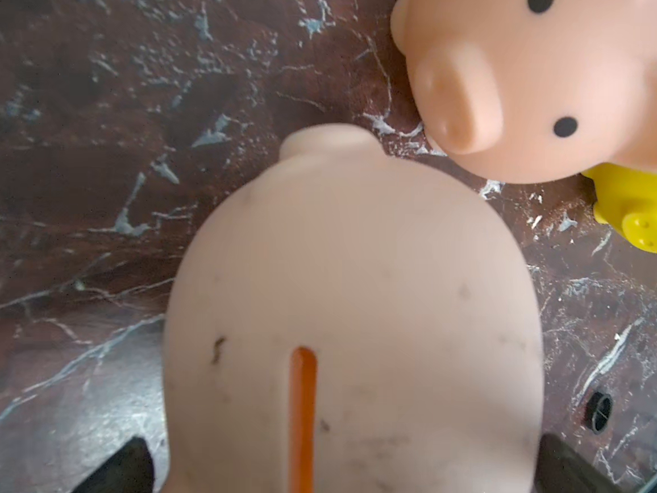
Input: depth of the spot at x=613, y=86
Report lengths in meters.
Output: about 0.110 meters
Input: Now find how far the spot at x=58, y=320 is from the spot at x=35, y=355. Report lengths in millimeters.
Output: about 12 millimeters
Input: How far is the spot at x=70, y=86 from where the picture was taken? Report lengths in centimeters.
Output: about 12.1 centimeters
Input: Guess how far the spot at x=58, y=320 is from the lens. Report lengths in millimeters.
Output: about 129 millimeters
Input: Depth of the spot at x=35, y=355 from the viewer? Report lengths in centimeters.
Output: about 12.7 centimeters
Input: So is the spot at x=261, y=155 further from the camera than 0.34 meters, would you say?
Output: no
